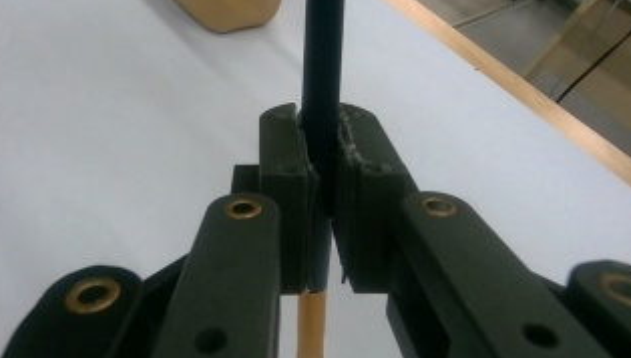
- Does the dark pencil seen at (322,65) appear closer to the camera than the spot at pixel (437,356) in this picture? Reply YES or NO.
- NO
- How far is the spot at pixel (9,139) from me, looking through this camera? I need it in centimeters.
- 16.5 centimeters
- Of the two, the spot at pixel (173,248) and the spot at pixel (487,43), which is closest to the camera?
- The spot at pixel (173,248)
